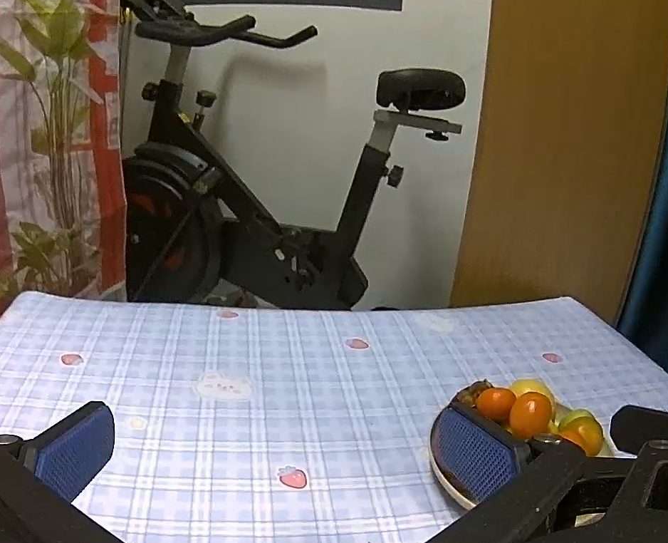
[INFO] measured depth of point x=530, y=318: 31.0 inches.
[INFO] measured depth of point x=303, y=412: 21.2 inches.
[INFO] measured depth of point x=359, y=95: 57.8 inches.
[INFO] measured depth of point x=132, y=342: 24.4 inches.
